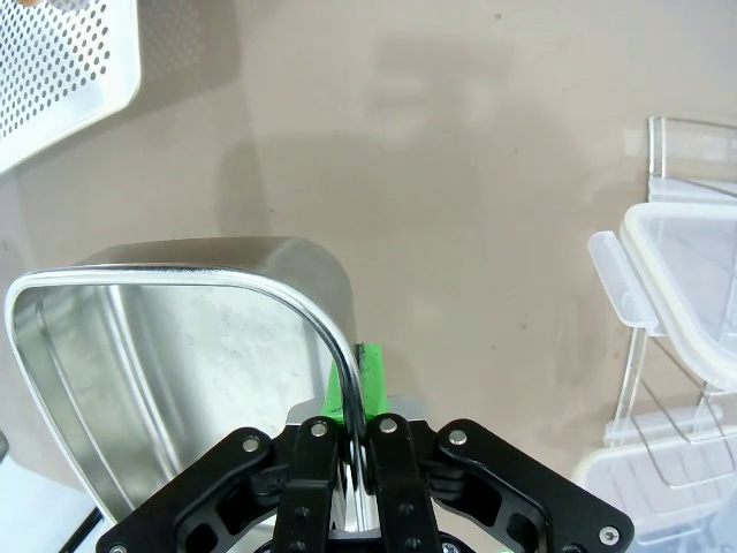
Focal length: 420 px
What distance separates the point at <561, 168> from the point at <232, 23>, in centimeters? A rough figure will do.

I'd say 24 centimeters.

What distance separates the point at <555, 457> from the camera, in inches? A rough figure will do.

The depth is 12 inches.

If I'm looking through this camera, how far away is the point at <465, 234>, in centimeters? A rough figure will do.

About 26 centimeters.

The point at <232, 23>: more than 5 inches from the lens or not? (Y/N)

Y.

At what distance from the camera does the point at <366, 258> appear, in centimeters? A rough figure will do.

28 centimeters or so.

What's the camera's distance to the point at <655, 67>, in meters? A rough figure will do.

Maybe 0.21 meters.

